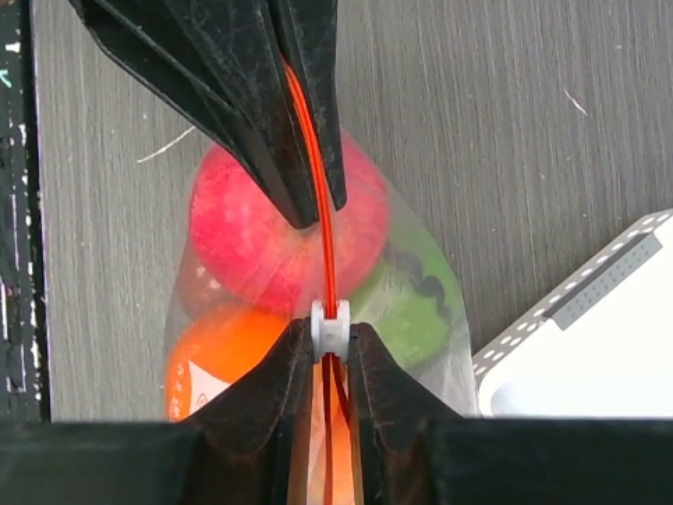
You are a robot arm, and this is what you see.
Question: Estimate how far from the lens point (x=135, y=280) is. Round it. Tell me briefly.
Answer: The distance from the camera to point (x=135, y=280) is 0.36 metres.

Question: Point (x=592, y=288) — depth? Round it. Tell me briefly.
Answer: Point (x=592, y=288) lies at roughly 0.30 metres from the camera.

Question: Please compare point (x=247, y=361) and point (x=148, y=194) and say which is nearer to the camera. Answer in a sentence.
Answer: Of point (x=247, y=361) and point (x=148, y=194), nearest the camera position is point (x=247, y=361).

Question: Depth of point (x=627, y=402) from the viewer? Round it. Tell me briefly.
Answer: The camera's distance to point (x=627, y=402) comes out to 0.39 metres.

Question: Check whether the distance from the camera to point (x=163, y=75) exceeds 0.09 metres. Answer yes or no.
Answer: Yes

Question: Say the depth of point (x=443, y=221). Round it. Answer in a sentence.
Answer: Seen from the camera, point (x=443, y=221) lies at a depth of 0.38 metres.

